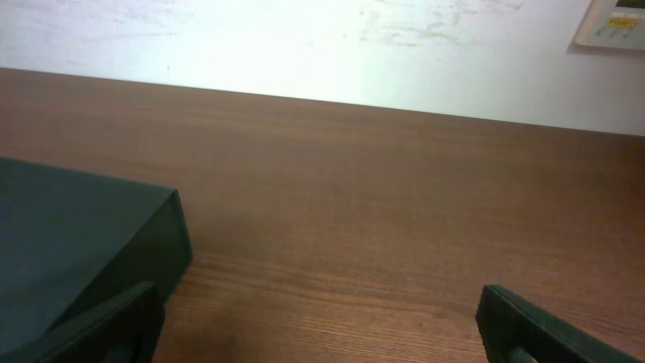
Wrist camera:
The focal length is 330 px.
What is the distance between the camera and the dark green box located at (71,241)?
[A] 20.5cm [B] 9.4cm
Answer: A
